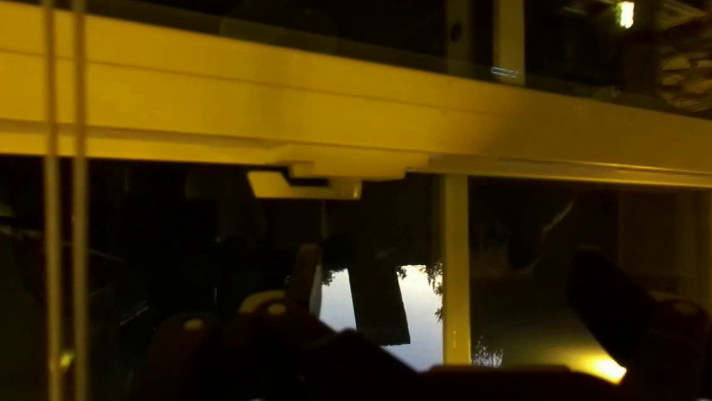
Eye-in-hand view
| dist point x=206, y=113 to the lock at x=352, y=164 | 2 inches |
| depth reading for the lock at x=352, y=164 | 7 inches |
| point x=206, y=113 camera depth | 6 inches |
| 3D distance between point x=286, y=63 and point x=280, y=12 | 2 inches |
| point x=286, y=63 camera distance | 6 inches |
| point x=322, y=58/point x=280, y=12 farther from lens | Point x=280, y=12 |
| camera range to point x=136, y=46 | 6 inches |
